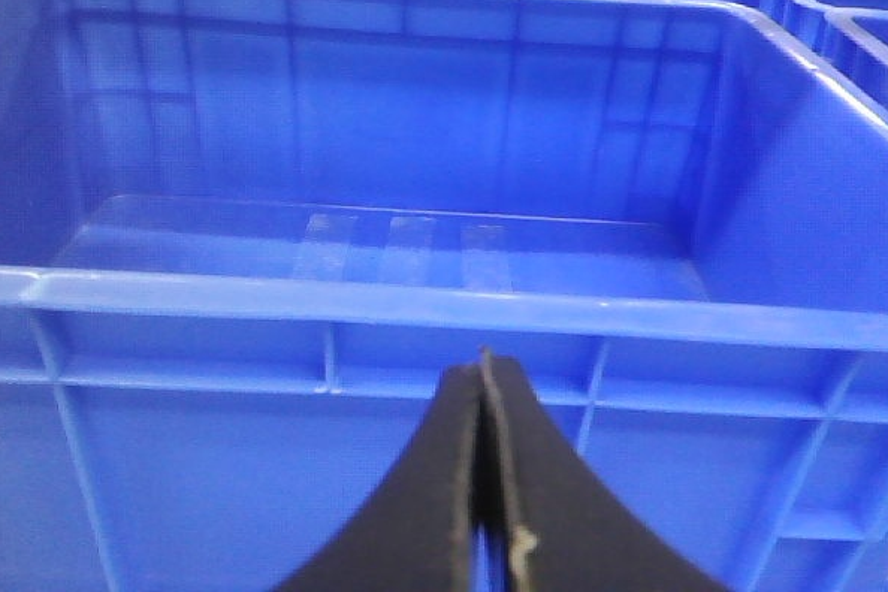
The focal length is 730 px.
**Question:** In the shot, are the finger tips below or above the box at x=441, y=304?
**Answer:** Below.

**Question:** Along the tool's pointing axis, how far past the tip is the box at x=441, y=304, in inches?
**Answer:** 2.1 in.

